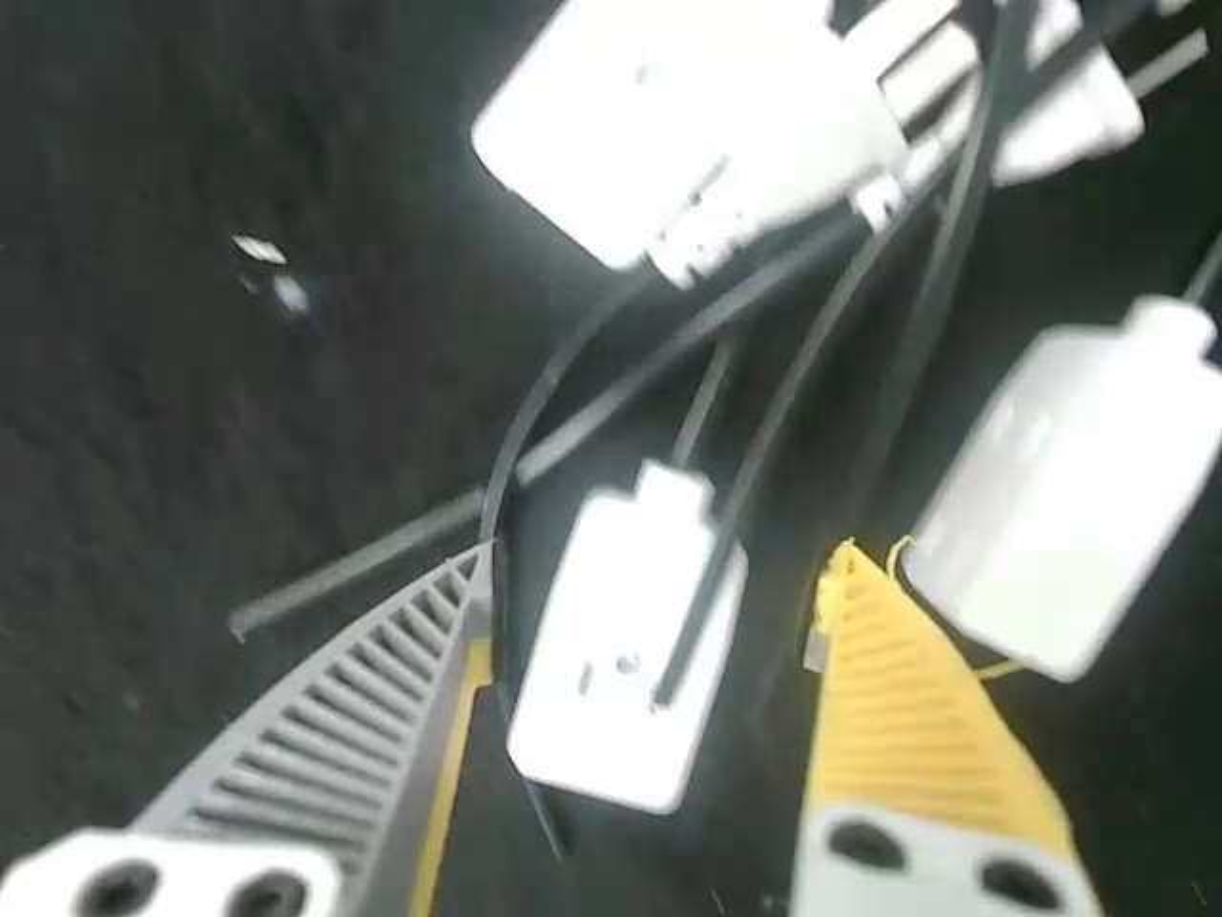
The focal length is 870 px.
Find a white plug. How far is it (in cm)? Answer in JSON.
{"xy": [587, 730], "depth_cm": 13.8}
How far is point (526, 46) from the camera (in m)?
0.14
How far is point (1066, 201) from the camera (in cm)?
13.3
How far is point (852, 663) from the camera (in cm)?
10.2
